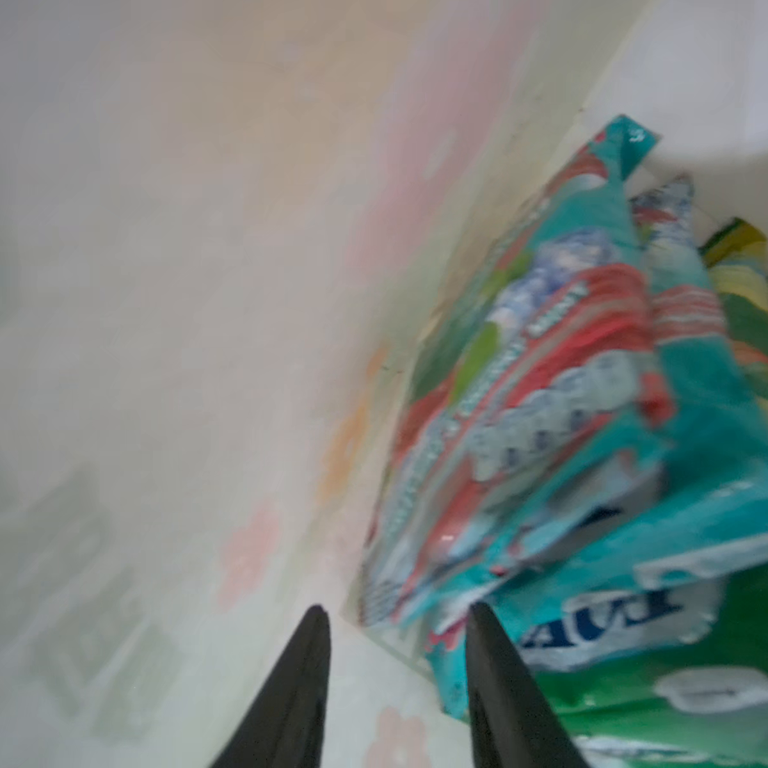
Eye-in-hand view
**How should I move, left or right, to get my gripper in line with the green packet?
1: left
2: right**
2

